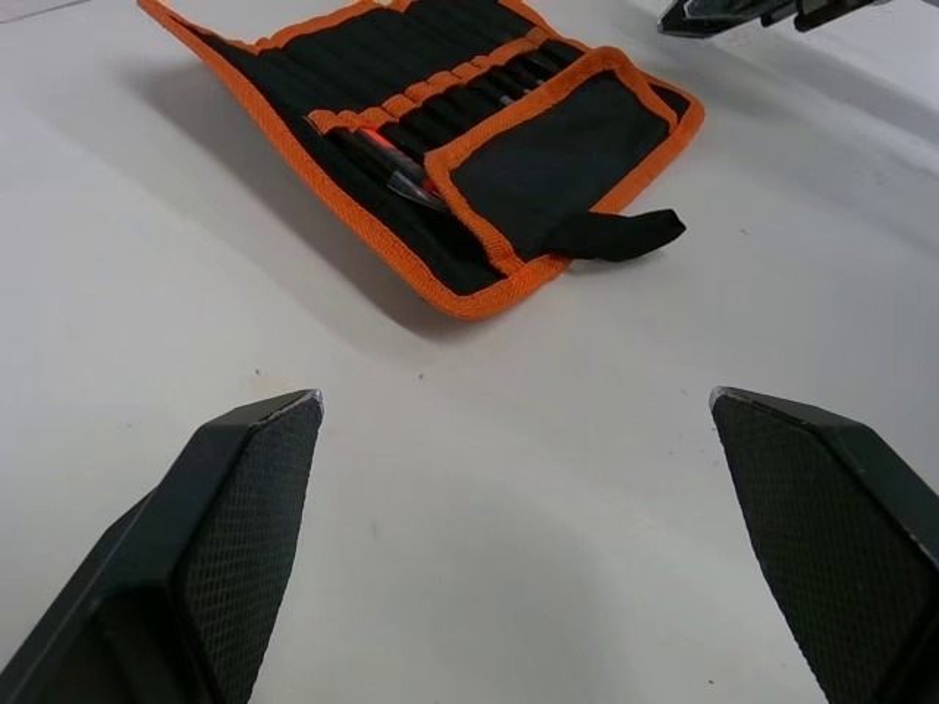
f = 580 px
Prompt: Would you mind estimating how wide the black strap is?
Response: About 1.7 cm.

Prompt: distance from camera to the black strap?
Response: About 19.5 cm.

